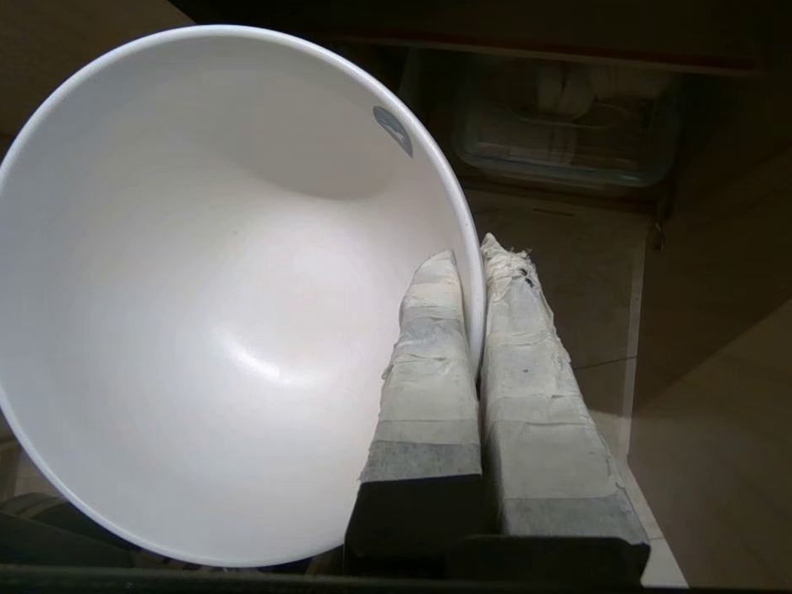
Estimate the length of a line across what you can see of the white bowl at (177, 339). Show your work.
Physical span ≈ 12.2 cm
Opposite edges: (58, 491), (380, 83)
Apparent span = √((380 − 58)² + (491 − 83)²) = 520 px
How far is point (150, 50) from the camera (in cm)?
12.0
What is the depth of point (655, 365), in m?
0.796
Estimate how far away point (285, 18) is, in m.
0.630
